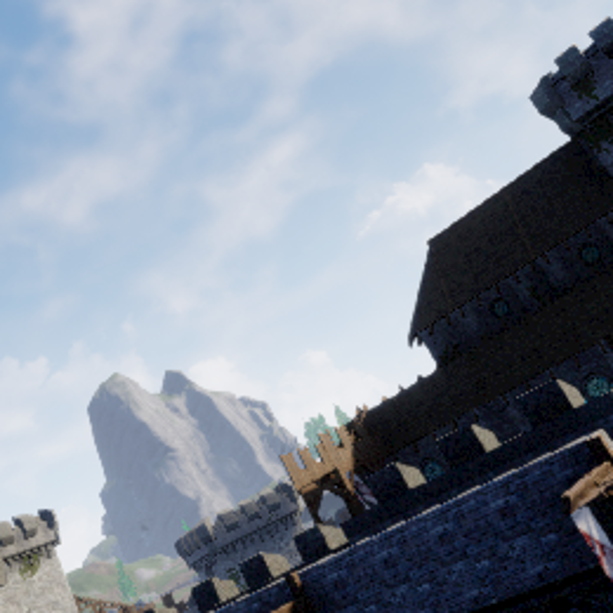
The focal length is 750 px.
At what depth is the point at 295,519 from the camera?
79.8m

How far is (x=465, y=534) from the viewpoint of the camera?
2053cm

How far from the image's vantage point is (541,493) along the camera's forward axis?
19477 millimetres

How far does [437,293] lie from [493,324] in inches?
169

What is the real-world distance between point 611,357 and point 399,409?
13.4 metres

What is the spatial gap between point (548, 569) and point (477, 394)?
27390mm

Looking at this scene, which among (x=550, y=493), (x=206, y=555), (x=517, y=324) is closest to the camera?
(x=550, y=493)

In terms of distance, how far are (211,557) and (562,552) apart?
61.9m

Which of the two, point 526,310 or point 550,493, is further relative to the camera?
point 526,310

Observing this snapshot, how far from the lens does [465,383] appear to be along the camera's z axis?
156 ft

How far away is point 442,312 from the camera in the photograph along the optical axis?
50.4 metres

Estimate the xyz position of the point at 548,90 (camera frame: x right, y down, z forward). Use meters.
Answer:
(13.63, -12.63, 45.75)

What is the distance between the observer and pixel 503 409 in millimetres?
45945

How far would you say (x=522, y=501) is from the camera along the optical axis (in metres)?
19.7

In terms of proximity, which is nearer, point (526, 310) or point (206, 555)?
point (526, 310)

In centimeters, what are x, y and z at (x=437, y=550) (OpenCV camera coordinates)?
(330, 642, 2096)

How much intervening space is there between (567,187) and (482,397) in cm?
1362

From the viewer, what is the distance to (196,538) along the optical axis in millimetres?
76911

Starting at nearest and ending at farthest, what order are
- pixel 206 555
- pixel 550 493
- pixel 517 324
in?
pixel 550 493
pixel 517 324
pixel 206 555

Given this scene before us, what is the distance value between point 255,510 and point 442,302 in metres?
36.8

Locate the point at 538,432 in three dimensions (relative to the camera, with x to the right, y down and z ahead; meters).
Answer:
(6.49, 3.57, 23.10)

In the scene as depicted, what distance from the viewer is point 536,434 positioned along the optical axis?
23138 millimetres
